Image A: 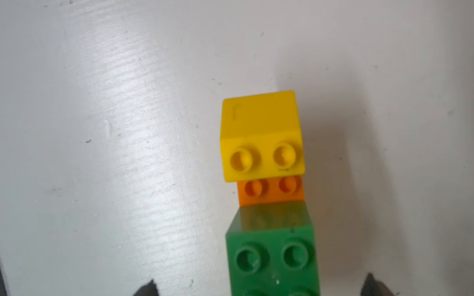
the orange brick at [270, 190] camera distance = 140 mm
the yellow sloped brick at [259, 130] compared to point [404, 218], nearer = The yellow sloped brick at [259, 130]
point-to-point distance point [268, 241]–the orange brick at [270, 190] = 32 mm
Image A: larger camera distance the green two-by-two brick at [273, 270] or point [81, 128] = Point [81, 128]
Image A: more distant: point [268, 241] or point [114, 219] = Point [114, 219]
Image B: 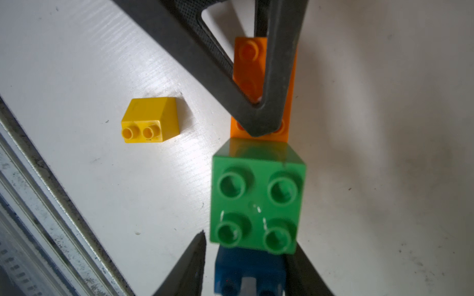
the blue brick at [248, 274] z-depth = 72 mm
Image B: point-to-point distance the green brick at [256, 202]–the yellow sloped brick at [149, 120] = 102 mm
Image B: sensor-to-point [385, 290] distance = 180 mm
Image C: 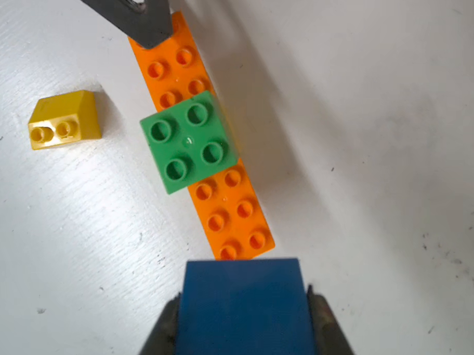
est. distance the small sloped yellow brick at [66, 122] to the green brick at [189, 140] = 103 mm
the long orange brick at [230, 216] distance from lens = 186 mm
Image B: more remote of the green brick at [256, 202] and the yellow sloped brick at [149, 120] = The yellow sloped brick
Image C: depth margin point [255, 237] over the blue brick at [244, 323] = 102 mm
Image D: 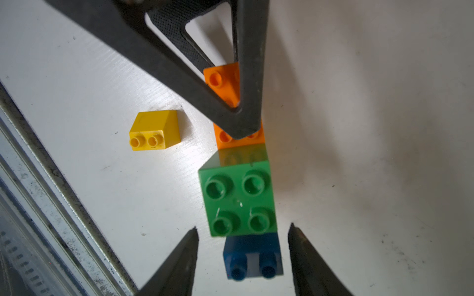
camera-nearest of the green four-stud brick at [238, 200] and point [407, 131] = The green four-stud brick at [238, 200]
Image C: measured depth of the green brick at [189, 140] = 149 mm
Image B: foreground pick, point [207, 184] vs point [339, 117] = Point [339, 117]
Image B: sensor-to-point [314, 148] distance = 150 mm
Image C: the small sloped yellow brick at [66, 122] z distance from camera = 208 mm
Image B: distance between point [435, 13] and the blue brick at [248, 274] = 201 mm
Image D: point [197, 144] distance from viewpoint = 170 mm
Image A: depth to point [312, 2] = 188 mm
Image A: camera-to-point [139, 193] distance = 209 mm
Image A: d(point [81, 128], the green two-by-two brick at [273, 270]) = 164 mm
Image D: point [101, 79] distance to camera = 162 mm
